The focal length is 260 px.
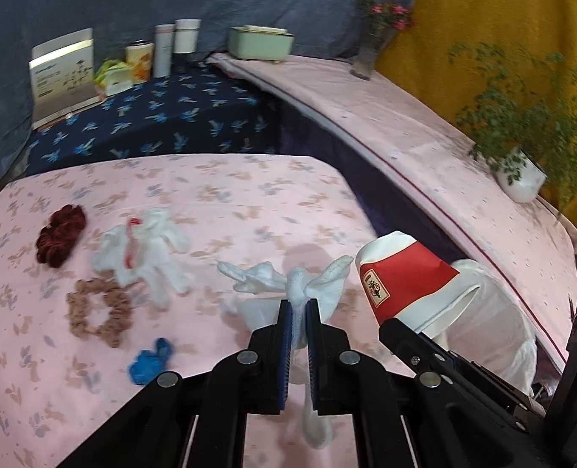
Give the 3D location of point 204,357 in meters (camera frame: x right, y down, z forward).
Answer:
(-0.077, 0.111, 0.210)

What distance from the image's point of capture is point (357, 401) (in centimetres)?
6.1

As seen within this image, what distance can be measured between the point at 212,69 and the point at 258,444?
102.6cm

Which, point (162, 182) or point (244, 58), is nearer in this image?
point (162, 182)

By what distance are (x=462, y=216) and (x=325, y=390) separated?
0.449 m

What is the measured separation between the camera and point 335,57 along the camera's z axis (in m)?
1.033

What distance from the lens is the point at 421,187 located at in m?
0.429

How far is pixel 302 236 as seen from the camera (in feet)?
1.080

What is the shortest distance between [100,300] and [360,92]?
2.835 feet

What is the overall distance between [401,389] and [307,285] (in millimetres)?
81

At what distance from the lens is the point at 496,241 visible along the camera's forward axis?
0.381 metres

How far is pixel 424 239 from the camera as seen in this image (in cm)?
58.9

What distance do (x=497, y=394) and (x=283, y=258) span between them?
0.828ft

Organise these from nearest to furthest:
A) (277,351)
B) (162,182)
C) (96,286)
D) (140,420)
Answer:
(140,420)
(277,351)
(96,286)
(162,182)

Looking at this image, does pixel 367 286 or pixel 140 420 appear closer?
pixel 140 420

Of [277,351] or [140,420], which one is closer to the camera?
[140,420]

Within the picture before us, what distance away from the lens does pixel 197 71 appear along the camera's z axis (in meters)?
0.766

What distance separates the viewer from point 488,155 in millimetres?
548

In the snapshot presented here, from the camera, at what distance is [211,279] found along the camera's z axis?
26.3 centimetres

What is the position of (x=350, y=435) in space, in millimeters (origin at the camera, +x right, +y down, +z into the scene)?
(55, 188, 184)

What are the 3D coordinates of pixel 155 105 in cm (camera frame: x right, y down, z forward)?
(-34.3, -33.1, 54.9)

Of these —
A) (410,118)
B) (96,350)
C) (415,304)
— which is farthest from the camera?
(410,118)

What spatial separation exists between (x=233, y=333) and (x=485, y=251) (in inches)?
16.65
